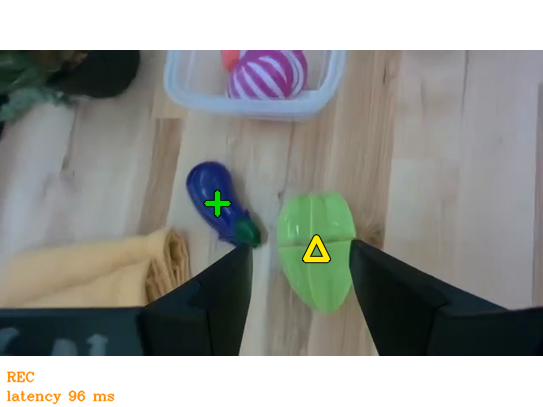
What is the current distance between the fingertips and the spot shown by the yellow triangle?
5.6 centimetres
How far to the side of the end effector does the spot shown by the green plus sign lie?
Left 5.1 centimetres
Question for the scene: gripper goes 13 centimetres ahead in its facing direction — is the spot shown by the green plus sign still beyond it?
No
